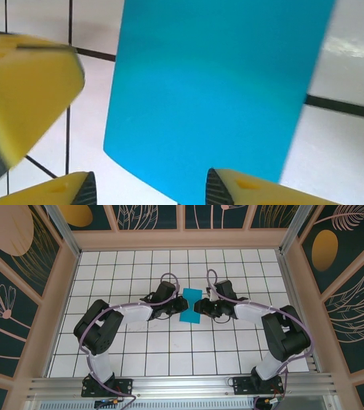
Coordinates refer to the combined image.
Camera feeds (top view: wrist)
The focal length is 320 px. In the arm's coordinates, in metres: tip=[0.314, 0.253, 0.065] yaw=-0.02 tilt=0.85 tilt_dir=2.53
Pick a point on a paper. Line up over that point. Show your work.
Paper: at (233, 26)
Spot straight below the gripper: (240, 147)
Gap right in the picture ~ -0.001 m
Gap up in the picture ~ 0.050 m
Picture right, in the arm's axes = (cos(yaw), sin(yaw)) = (cos(-0.02), sin(-0.02)) = (1.000, -0.020)
Picture up, in the arm's axes = (-sin(yaw), cos(yaw)) = (0.020, 1.000)
Move = gap right * picture right + gap up * picture up = -0.001 * (1.000, -0.020) + 0.050 * (0.020, 1.000) = (0.000, 0.050) m
Target = tip + move = (0.314, 0.253) + (0.000, 0.050) = (0.314, 0.303) m
Distance to move = sqrt(0.000**2 + 0.050**2) = 0.050 m
Already lined up (within 0.02 m)? 0.050 >= 0.02, so no
